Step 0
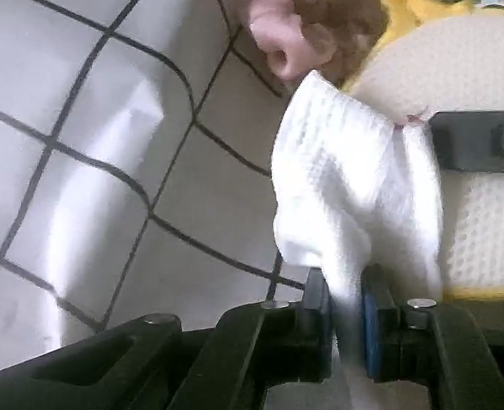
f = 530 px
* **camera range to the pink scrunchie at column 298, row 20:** 7.1 inches.
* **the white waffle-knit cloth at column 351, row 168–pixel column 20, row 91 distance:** 4.1 inches.
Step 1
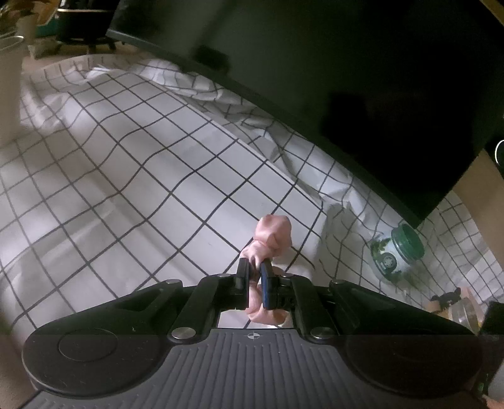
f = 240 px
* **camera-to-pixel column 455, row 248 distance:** 16.1 inches.
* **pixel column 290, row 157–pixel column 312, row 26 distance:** 9.3 inches.
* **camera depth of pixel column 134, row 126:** 10.5 inches.
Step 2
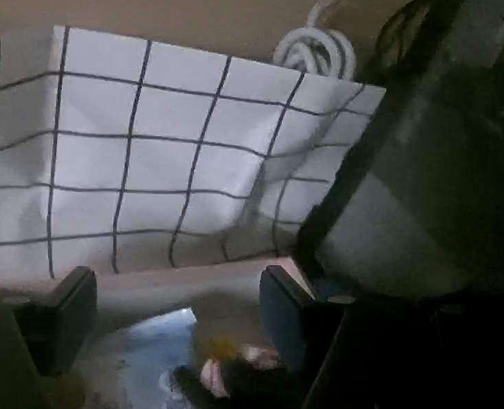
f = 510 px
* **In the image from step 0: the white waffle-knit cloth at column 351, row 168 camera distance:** 5.8 inches.
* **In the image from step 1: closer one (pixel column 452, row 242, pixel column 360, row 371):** Pixel column 360, row 371.
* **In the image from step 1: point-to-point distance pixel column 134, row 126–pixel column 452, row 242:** 26.2 inches.
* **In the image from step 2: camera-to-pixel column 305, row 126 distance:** 13.4 inches.
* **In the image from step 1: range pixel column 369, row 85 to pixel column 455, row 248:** 17.5 inches.
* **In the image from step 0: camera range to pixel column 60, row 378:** 3.0 inches.
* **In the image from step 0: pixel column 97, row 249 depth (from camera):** 5.7 inches.
